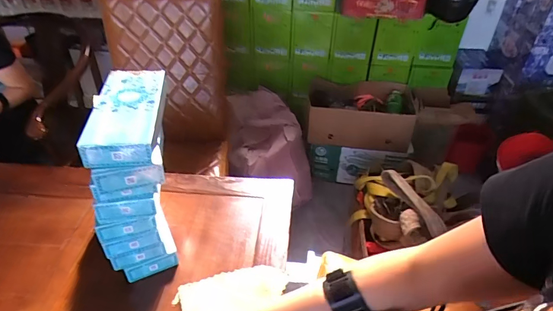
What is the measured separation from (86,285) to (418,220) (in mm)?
995

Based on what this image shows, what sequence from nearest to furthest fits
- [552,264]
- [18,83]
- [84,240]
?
[552,264], [84,240], [18,83]

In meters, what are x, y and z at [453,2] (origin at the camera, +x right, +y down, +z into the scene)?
(0.751, -0.647, 1.547)

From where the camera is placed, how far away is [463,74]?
179.6 cm

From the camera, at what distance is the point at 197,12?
4.219ft

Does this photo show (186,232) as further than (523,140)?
No

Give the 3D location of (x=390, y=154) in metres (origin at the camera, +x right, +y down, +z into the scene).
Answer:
(0.564, -0.004, 1.812)

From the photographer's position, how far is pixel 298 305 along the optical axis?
38.9 centimetres

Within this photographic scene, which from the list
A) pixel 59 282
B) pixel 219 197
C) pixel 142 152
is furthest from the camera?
pixel 219 197

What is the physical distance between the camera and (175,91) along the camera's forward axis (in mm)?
1391

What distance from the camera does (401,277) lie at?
0.364m

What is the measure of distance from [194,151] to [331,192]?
0.787 metres

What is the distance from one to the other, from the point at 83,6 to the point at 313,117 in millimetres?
1320

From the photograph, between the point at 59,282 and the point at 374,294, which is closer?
the point at 374,294

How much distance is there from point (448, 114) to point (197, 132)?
1.213 meters

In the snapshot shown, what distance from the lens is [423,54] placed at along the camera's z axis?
1.716 meters

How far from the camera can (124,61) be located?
1358 millimetres

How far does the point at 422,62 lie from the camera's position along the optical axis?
68.86 inches

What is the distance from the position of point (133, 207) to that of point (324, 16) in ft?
4.999

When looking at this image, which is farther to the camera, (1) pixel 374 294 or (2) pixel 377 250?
(2) pixel 377 250

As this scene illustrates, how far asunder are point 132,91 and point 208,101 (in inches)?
32.63

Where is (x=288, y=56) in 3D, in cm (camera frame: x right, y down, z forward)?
(6.2, -53.0, 194.4)

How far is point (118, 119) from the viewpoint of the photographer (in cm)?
54.9
